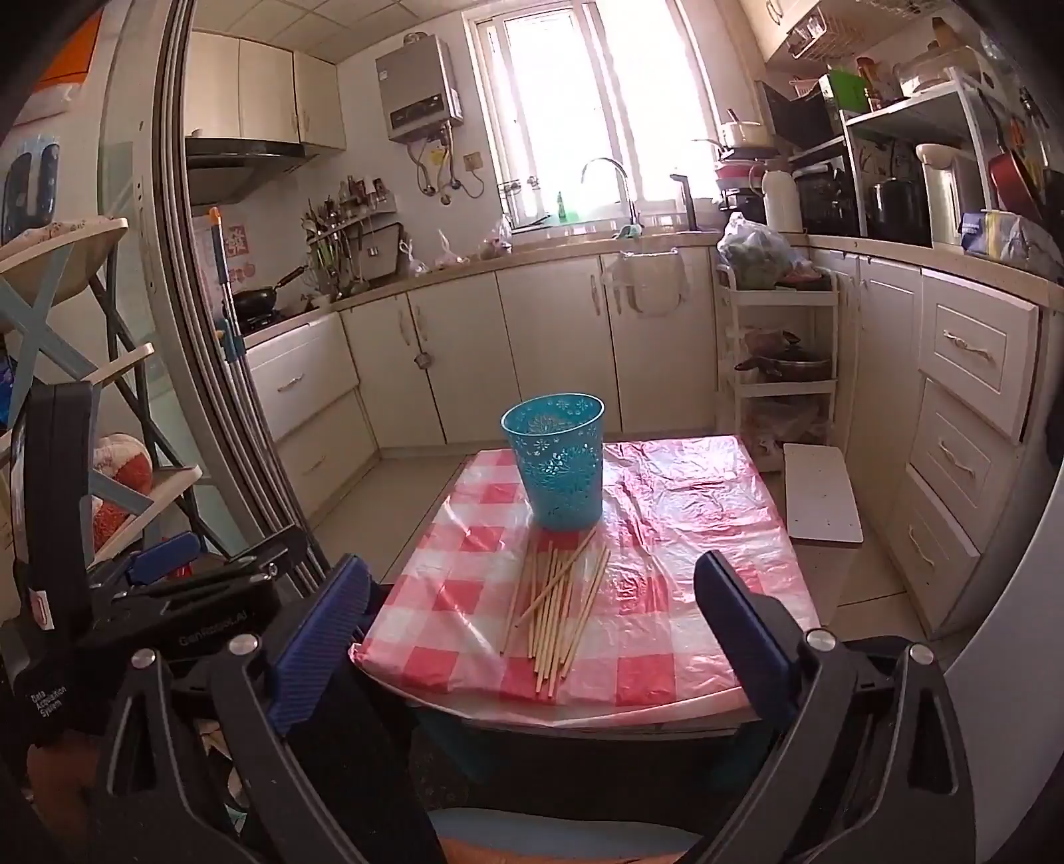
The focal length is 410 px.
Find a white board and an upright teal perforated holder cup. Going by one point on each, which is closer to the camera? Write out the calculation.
White board: pixel (821, 502), depth ≈ 70.1 cm
Upright teal perforated holder cup: pixel (558, 462), depth ≈ 50.1 cm
Comparison: 50.1 < 70.1
Answer: upright teal perforated holder cup
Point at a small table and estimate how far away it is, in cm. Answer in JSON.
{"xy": [672, 599], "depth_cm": 41.0}
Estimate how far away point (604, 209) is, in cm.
168.0
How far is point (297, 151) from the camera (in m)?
1.229
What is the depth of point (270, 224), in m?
1.648
